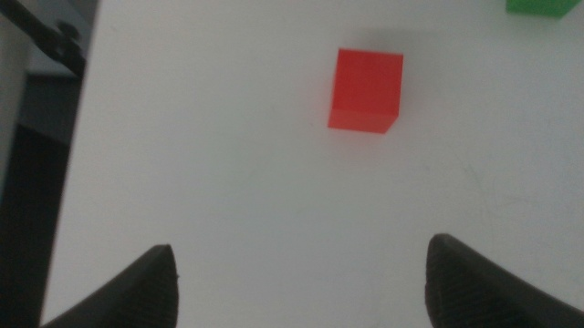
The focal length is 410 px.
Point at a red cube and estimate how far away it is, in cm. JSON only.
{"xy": [368, 77], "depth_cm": 31.1}
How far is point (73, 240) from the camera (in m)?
0.342
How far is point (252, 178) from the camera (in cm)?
34.8
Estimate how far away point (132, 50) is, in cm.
37.7
